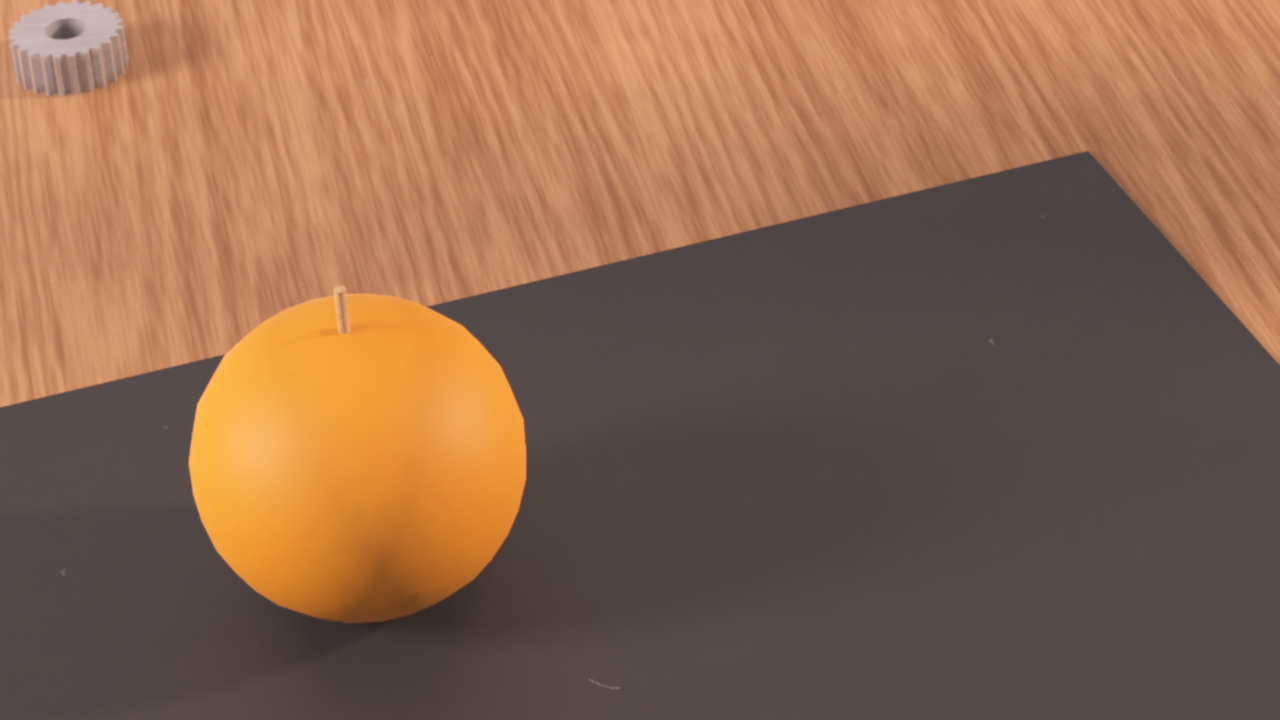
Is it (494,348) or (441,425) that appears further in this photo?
(494,348)

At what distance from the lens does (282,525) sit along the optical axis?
714mm

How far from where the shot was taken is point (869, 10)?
0.952m

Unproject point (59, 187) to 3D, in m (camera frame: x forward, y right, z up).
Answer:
(0.898, -0.146, 0.043)

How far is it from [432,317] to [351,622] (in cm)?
6.5

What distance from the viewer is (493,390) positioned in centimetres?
73.0

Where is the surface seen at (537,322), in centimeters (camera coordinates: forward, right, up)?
(83.8, -2.4, 0.9)

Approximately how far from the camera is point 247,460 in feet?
2.346

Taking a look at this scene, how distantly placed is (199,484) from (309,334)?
0.038m

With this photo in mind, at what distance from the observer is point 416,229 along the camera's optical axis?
87.5 centimetres

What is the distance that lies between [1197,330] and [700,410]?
4.62 inches

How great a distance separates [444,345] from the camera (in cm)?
72.7

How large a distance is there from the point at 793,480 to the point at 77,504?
0.518ft

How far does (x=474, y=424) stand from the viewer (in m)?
0.721

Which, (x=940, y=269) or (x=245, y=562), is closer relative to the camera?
(x=245, y=562)

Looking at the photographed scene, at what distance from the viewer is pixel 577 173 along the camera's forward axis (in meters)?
0.892

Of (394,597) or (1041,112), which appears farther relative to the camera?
(1041,112)
